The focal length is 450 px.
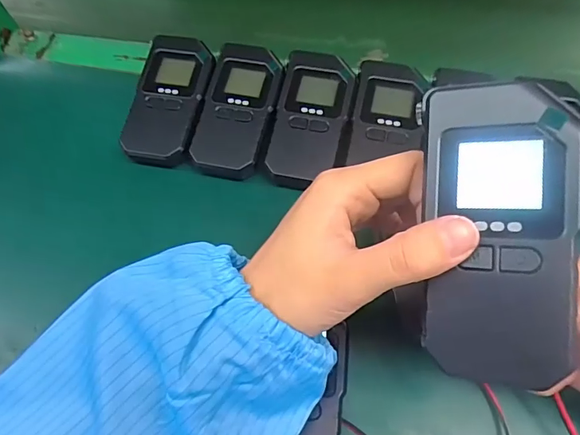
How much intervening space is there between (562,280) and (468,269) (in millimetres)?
32

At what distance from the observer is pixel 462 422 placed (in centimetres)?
27.2

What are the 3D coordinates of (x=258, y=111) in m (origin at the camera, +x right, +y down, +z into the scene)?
(-0.025, -0.083, 0.350)

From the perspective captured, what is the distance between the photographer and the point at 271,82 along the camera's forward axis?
1.174 feet

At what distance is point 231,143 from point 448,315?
0.22 metres

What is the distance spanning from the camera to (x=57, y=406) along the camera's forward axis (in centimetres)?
22.0

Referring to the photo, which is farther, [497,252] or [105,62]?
[105,62]

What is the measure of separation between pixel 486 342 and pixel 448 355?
0.61 inches

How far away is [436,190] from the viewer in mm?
188

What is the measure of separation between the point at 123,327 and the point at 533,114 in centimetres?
20.1

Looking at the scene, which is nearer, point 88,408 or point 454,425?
point 88,408

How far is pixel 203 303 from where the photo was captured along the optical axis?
20.7cm

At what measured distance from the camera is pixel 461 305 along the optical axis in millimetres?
181

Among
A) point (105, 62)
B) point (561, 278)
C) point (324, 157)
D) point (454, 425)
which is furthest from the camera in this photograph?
point (105, 62)

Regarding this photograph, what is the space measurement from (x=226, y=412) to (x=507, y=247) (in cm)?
14.1

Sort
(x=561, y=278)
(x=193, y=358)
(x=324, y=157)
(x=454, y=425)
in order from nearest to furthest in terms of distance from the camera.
(x=561, y=278) → (x=193, y=358) → (x=454, y=425) → (x=324, y=157)

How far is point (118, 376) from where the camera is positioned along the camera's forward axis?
213 millimetres

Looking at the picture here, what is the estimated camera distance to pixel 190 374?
198 mm

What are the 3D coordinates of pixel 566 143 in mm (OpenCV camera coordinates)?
(103, -28, 168)

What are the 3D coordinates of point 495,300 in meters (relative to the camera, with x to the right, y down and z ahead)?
(0.081, 0.033, 0.177)

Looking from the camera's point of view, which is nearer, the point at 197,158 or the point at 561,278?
the point at 561,278

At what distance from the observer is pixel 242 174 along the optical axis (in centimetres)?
34.5

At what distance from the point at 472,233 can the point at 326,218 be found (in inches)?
2.47
